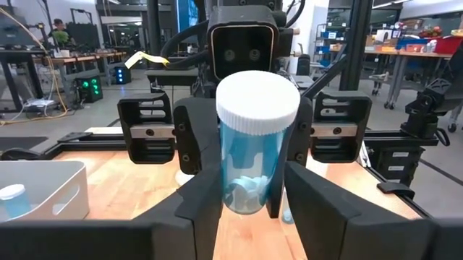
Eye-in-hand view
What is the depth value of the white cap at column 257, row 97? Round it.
7 centimeters

